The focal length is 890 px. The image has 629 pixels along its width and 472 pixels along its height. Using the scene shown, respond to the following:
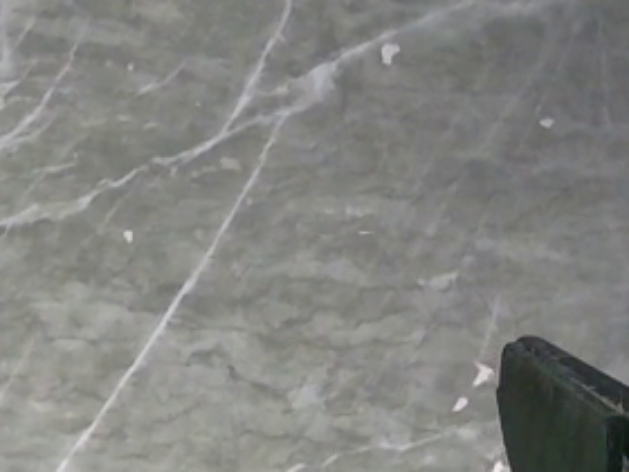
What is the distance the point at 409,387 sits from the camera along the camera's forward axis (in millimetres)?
384

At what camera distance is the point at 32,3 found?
391 mm

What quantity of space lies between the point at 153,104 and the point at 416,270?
0.137 m

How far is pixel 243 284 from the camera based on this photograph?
384 mm

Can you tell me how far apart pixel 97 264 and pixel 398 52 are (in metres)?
0.163

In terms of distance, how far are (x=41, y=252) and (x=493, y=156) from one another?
20.3 cm

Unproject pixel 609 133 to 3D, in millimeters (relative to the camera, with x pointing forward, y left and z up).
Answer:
(400, -131, 45)

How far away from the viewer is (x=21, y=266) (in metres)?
0.380

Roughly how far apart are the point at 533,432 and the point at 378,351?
25.4 centimetres

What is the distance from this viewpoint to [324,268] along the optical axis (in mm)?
387

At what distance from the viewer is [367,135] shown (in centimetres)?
39.4

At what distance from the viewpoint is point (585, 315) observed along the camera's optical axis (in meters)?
0.391

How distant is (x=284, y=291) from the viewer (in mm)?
385

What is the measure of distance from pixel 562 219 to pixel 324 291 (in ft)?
0.361

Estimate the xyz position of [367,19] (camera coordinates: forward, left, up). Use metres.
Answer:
(0.399, -0.023, 0.097)

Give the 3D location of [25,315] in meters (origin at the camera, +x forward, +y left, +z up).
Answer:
(0.377, 0.126, -0.035)

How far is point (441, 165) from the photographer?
1.293 ft

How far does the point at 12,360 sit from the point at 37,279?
1.43 inches
